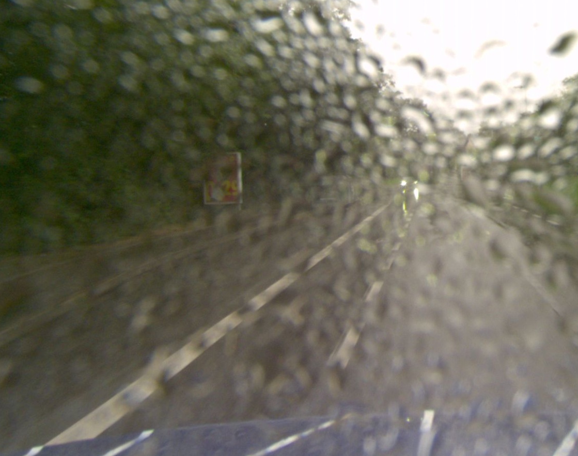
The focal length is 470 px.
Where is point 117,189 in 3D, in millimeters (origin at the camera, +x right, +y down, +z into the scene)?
(-3652, -978, 12563)

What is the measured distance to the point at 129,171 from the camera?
1415 centimetres

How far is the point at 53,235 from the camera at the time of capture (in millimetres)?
11690

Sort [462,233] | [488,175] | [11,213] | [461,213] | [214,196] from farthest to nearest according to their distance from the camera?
1. [488,175]
2. [214,196]
3. [461,213]
4. [462,233]
5. [11,213]

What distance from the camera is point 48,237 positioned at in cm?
1169

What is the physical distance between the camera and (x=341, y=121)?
22686 mm

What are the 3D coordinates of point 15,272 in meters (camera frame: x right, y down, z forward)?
(-4.31, 0.65, 9.89)

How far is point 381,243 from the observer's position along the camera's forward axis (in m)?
11.4

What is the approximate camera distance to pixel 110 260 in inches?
440

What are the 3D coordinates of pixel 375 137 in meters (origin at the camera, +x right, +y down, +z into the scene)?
(9.37, -9.59, 49.03)

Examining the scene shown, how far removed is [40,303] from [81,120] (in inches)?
240

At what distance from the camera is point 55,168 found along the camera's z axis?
11378 mm

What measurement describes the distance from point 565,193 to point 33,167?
16.3 metres

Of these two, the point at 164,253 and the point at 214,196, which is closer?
the point at 164,253

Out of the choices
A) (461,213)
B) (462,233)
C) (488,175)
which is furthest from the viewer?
(488,175)

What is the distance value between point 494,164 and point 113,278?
4300 centimetres

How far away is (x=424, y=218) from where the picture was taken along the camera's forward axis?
53.1ft

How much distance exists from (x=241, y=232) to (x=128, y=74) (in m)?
5.79

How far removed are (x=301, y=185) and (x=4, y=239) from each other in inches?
786

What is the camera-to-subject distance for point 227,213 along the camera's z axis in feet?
60.4

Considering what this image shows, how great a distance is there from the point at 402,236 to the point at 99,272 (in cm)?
663

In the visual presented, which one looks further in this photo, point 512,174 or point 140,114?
point 512,174

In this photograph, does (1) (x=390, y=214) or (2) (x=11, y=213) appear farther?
(1) (x=390, y=214)
